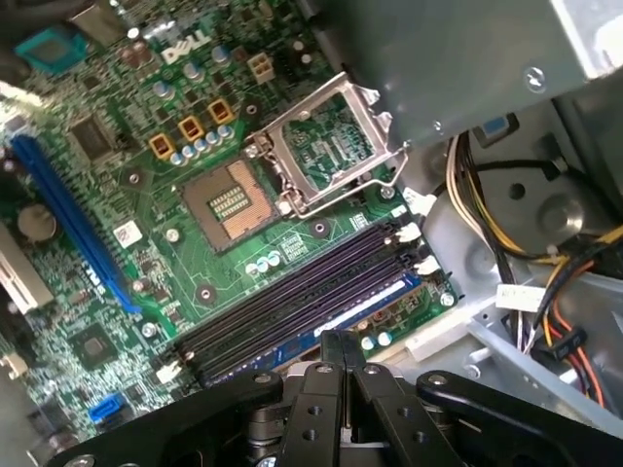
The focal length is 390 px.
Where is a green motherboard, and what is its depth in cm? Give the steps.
Location: (193, 229)
Edge pixels: (58, 75), (244, 298)
Apparent span = √((244 − 58)² + (298 − 75)²) = 290 px
Real span ≈ 15.7 cm
Depth = focal length × real span ÷ apparent span = 390 × 15.7 ÷ 290 = 21.1 cm
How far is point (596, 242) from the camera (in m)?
0.174
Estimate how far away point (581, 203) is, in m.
0.232
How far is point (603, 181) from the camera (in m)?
0.224
